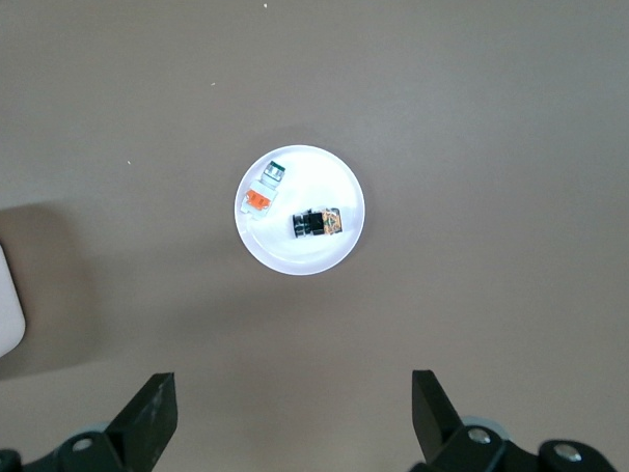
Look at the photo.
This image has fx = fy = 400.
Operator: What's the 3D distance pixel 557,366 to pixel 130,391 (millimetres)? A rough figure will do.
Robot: approximately 665 millimeters
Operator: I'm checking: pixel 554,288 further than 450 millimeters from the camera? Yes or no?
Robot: yes
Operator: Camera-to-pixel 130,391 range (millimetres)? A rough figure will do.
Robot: approximately 633 millimeters
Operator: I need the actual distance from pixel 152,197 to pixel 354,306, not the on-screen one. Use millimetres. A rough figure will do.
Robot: approximately 340 millimeters
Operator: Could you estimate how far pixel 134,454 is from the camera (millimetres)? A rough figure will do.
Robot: approximately 118 millimeters
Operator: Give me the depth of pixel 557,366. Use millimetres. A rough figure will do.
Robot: approximately 606 millimeters
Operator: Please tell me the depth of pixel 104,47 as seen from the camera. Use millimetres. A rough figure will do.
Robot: approximately 563 millimeters
